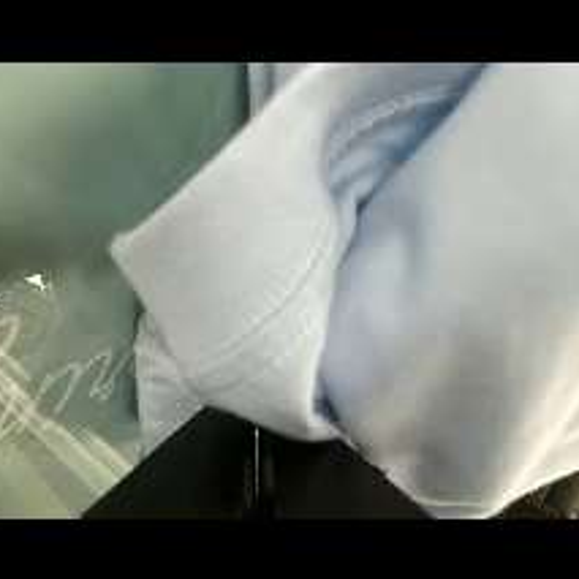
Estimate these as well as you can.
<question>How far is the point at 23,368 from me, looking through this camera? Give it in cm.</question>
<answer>16.5 cm or so.</answer>
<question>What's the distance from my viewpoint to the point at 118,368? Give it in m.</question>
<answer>Roughly 0.197 m.</answer>
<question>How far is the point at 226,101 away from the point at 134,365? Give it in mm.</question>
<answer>My estimate is 85 mm.</answer>
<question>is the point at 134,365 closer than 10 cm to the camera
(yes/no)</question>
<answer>no</answer>
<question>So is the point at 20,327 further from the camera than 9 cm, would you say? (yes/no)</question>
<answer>yes</answer>
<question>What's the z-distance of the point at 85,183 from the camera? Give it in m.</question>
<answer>I'd say 0.155 m.</answer>
